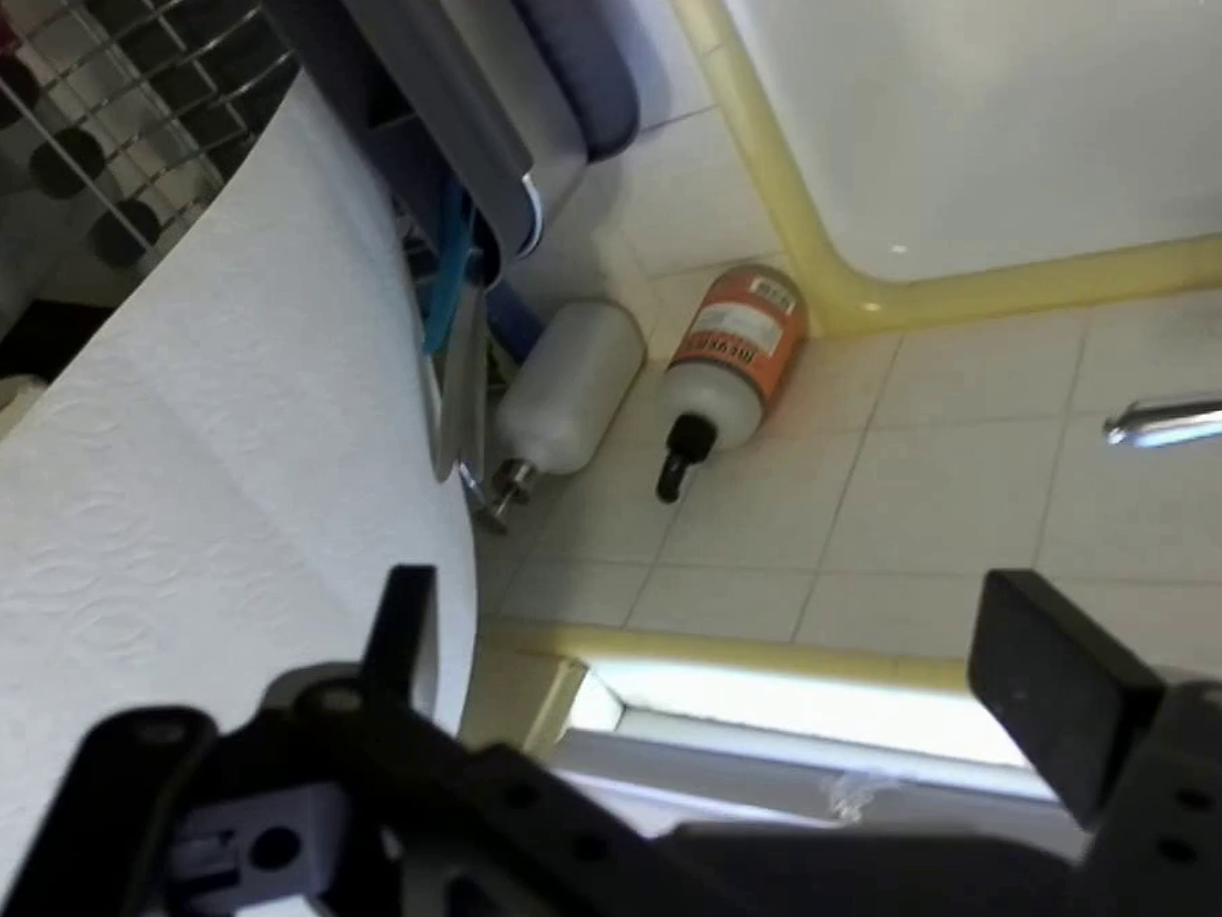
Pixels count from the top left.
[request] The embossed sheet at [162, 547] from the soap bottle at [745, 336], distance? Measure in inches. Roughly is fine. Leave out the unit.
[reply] 15
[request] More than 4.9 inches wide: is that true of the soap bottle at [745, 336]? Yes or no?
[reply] no
